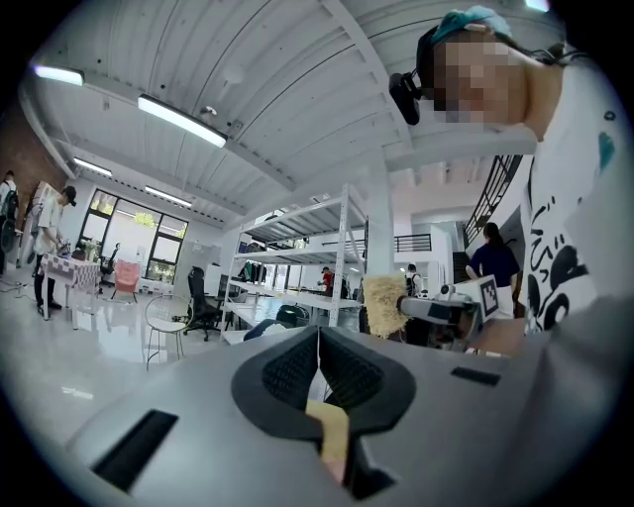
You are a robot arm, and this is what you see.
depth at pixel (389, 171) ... 66.9 in.
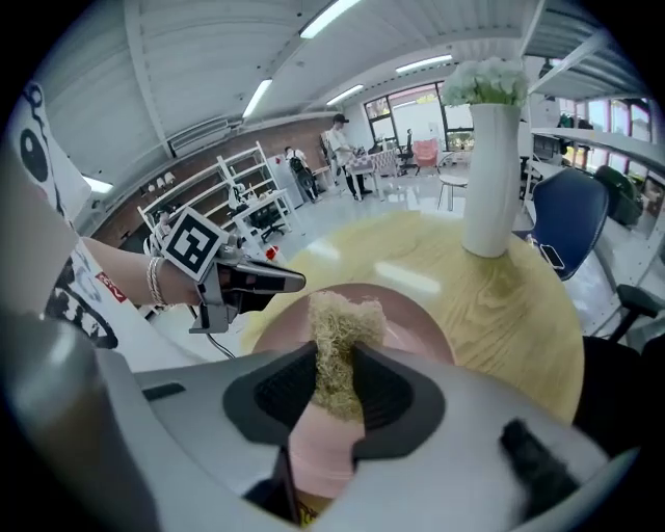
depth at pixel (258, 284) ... 7.6 in.
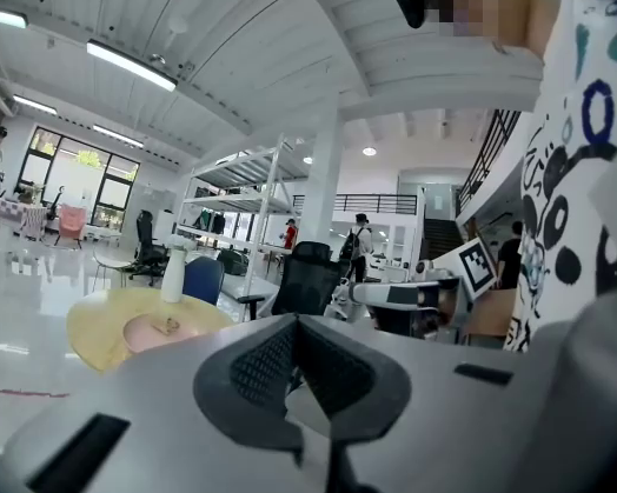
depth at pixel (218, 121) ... 94.5 in.
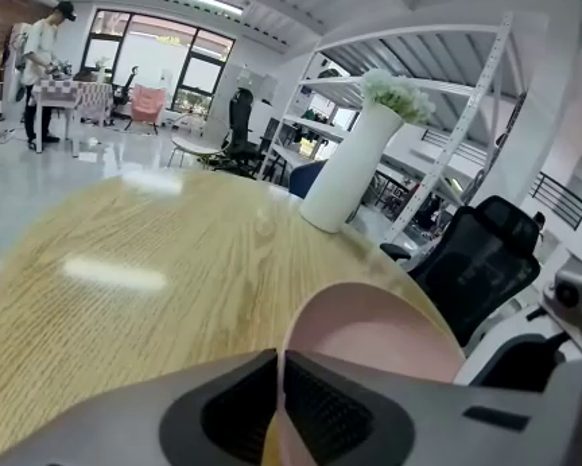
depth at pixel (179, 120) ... 166.5 in.
